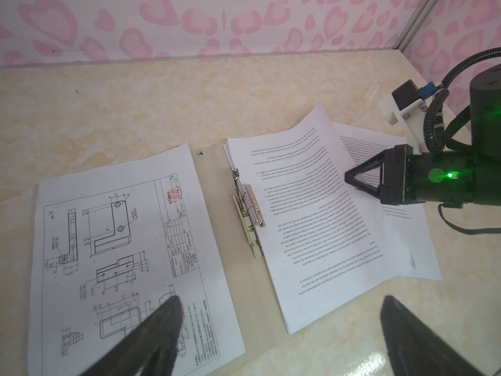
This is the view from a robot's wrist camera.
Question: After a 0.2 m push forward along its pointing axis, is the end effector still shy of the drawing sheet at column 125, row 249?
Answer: No.

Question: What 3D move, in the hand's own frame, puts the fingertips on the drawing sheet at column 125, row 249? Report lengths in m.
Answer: Left by 0.206 m / down by 0.110 m / forward by 0.160 m.

